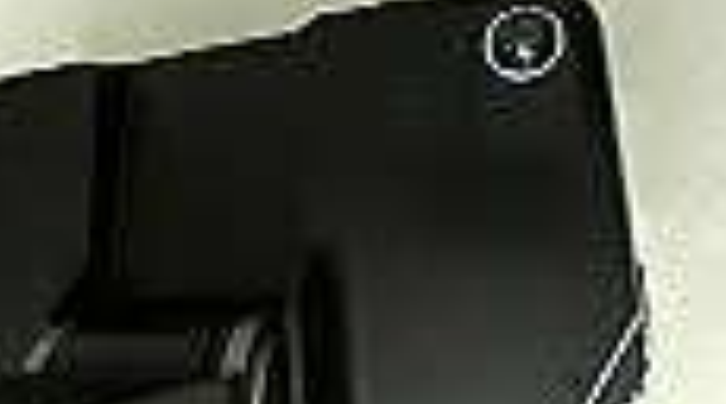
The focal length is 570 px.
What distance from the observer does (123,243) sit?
1.638 ft

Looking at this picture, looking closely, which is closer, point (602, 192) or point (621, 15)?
point (602, 192)

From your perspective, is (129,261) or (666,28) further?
(666,28)

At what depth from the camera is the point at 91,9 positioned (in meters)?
0.83

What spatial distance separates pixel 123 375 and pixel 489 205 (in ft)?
0.90

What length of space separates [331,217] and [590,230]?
0.18 metres

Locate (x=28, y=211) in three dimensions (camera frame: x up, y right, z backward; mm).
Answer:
(-8, -306, -495)

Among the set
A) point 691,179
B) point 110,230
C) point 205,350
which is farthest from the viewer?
point 691,179

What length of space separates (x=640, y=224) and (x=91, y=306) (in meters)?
0.57

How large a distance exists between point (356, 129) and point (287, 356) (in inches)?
6.94

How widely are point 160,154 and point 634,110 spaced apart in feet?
1.67

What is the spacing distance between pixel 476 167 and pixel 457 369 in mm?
143

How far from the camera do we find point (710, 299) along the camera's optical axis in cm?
64.2

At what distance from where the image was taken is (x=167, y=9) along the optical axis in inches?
31.67

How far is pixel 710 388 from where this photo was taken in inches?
25.03

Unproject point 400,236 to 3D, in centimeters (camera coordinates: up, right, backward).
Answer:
(-2.5, 2.7, -41.7)

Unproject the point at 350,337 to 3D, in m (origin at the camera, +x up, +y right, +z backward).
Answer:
(-0.097, -0.009, -0.404)

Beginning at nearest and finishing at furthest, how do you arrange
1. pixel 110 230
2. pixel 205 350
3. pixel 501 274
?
pixel 205 350 < pixel 501 274 < pixel 110 230

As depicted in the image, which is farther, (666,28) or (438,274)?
(666,28)

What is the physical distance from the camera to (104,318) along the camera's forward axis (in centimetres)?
41.5

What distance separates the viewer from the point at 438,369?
39.7 centimetres

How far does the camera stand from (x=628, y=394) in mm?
401

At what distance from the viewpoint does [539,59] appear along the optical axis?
1.378 feet
